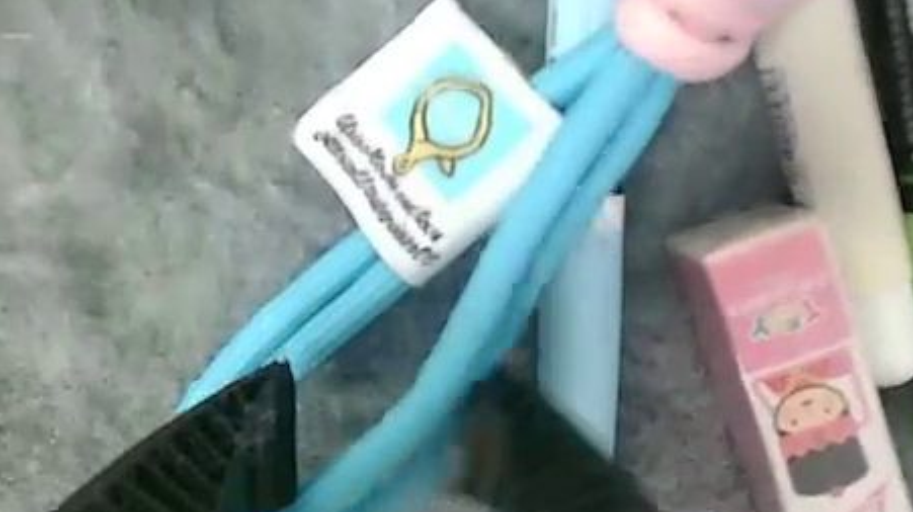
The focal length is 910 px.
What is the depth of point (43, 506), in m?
0.140
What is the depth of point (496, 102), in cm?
11.9
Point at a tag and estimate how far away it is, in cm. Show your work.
Pixel: (434, 130)
Endpoints: (350, 211), (515, 66)
Span in pixels = √((515 - 350)² + (211 - 66)²) = 220 px
Actual span ≈ 2.9 cm
Distance from the camera = focal length · actual span / span in pixels = 910 · 2.9 / 220 = 12.0 cm
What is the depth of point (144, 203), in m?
0.131
